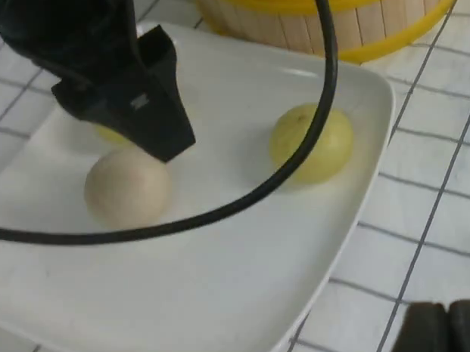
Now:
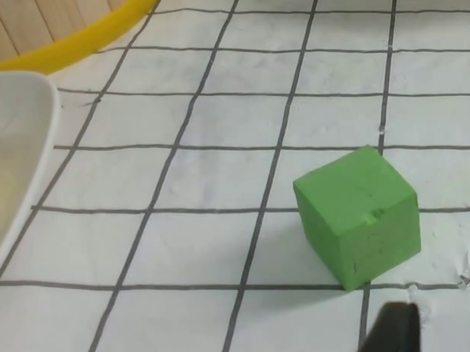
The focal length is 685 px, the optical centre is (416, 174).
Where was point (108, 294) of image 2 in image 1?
[415, 245]
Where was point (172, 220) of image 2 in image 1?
[456, 201]
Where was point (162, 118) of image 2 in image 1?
[453, 115]
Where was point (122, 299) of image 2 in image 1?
[423, 251]
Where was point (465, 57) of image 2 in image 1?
out of view
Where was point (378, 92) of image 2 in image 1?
out of view
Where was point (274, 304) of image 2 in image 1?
out of view
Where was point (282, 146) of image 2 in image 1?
out of view
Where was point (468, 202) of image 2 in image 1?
out of view
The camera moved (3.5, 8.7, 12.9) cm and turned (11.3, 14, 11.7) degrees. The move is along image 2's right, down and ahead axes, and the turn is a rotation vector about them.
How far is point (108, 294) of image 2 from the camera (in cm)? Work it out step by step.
Same point in image 1: (415, 245)
Lens distortion: small
Corrected for the turn = (415, 245) rotated by (-11.3, -14, -11.7) degrees = (271, 407)
Shift in x = 271 − 108 = 163 px
Pixels from centre = 271 − 416 = -145 px
Depth = (focal length × move right − pixels from centre × move ahead) / shift = (685 × 3.5 − (-145) × 12.9) / 163 = (2397.5 − (-1870.5)) / 163 = 4268 / 163 = 26.2 cm
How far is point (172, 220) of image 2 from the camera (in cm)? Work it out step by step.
Same point in image 1: (456, 201)
Lens distortion: small
Corrected for the turn = (456, 201) rotated by (-11.3, -14, -11.7) degrees = (306, 349)
Shift in x = 306 − 172 = 134 px
Pixels from centre = 306 − 416 = -110 px
Depth = (focal length × move right − pixels from centre × move ahead) / shift = (685 × 3.5 − (-110) × 12.9) / 134 = (2397.5 − (-1419)) / 134 = 3816.5 / 134 = 28.5 cm
